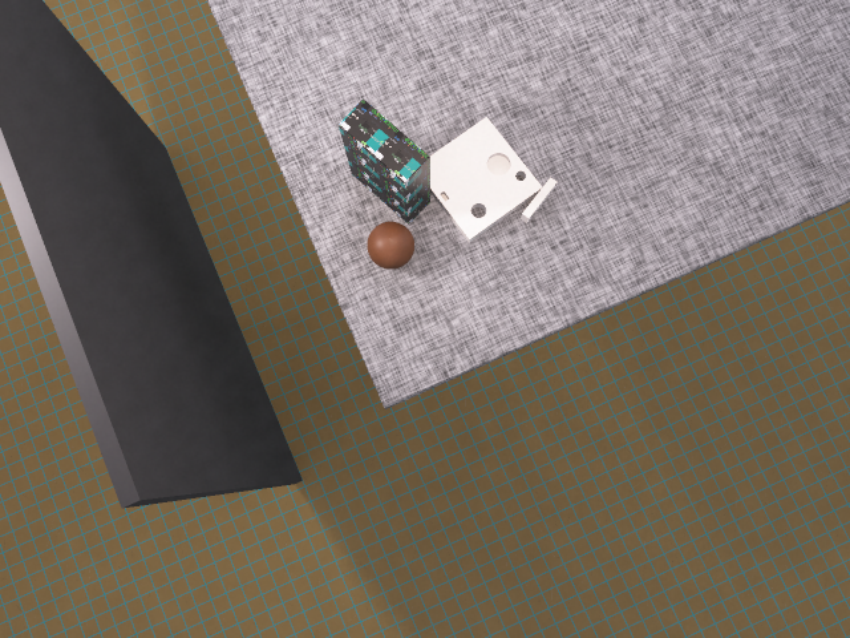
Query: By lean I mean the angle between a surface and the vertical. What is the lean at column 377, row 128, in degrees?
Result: 90
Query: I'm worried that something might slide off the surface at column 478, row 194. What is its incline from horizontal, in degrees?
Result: 0
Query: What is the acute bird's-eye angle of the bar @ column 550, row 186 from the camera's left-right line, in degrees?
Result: 52
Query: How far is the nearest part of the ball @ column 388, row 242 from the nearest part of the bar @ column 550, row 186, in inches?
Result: 6
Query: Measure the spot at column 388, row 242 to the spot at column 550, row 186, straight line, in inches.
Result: 10
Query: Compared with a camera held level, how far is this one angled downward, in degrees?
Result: 80
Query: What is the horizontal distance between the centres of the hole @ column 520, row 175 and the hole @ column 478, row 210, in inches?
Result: 3
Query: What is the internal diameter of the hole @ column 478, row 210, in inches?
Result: 1
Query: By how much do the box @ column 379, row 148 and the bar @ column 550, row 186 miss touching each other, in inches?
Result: 5
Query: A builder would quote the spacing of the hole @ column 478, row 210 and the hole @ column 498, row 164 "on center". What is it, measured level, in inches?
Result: 3
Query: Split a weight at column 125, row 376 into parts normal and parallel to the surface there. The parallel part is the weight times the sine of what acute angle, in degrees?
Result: 90
